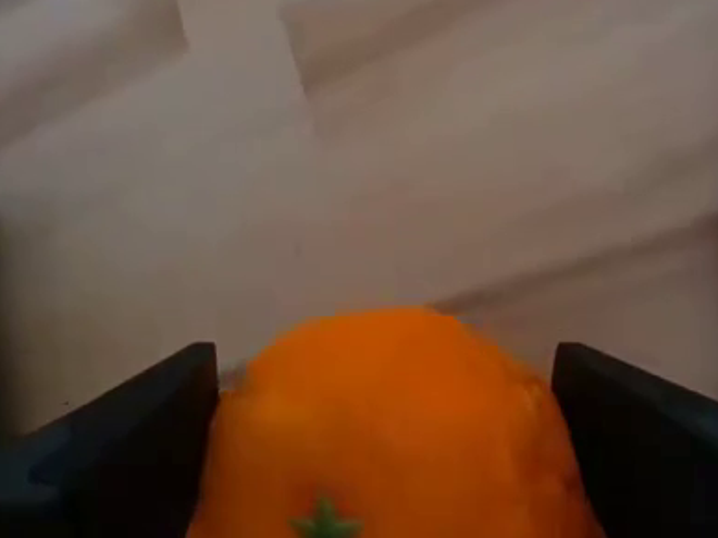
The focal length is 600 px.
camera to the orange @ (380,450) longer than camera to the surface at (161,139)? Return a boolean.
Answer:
False
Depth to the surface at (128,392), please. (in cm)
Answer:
8.0 cm
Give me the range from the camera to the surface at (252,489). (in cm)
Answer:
8.4 cm
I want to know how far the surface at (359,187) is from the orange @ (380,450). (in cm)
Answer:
7.9 cm
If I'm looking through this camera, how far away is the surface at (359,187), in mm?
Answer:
145 mm
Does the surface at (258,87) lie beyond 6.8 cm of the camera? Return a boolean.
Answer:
True
